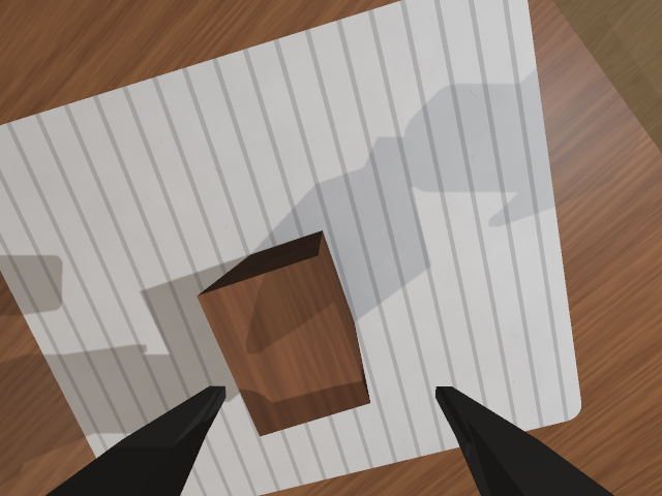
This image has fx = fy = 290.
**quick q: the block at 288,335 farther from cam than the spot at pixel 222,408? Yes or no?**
no

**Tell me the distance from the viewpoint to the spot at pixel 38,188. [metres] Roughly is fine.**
about 0.23 metres

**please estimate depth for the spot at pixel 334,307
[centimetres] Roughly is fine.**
about 14 centimetres

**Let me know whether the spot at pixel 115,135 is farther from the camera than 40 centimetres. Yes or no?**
no

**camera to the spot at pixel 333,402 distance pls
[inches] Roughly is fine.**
about 6 inches

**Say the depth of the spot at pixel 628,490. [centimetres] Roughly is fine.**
about 28 centimetres

